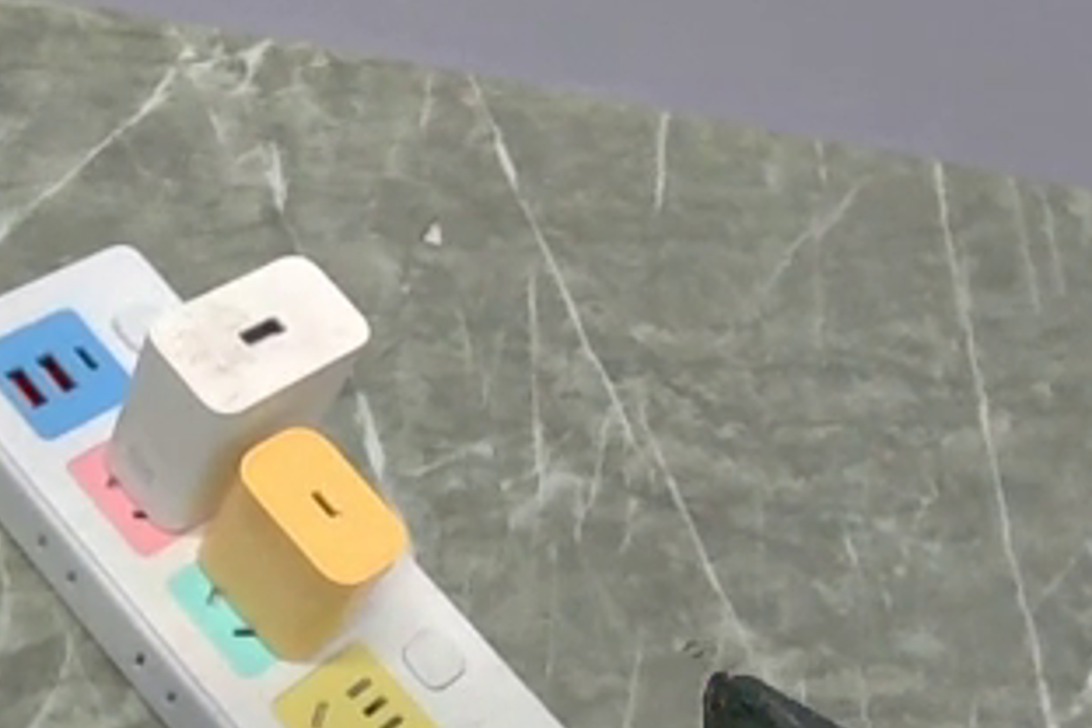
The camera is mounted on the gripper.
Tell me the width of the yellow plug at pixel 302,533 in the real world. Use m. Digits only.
0.047

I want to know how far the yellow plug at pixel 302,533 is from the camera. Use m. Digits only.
0.325

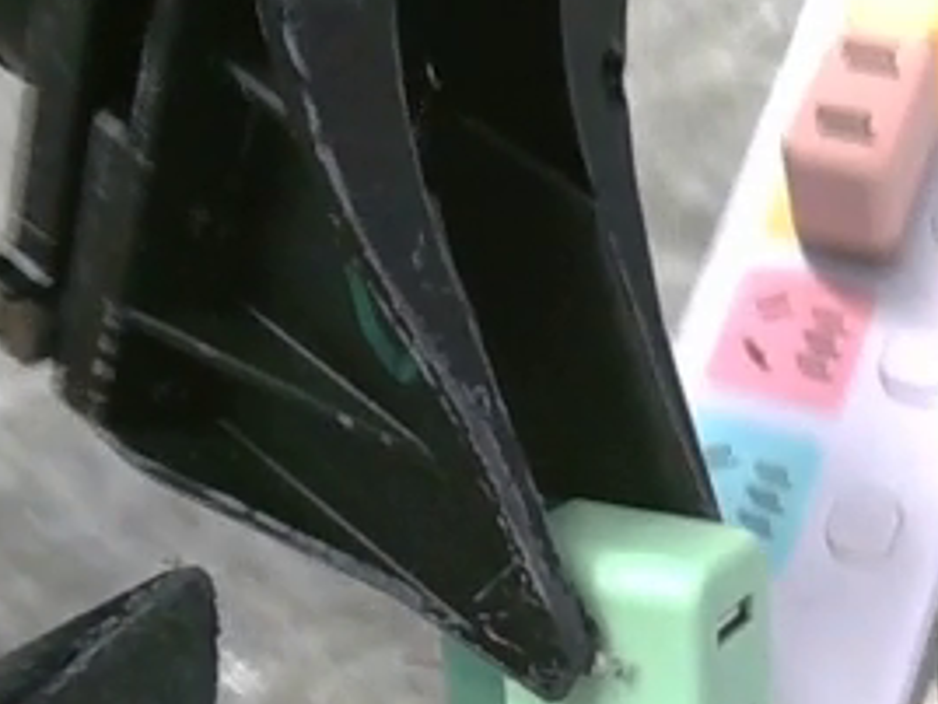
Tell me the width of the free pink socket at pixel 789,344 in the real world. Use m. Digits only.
0.033

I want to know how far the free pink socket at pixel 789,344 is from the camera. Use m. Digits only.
0.333

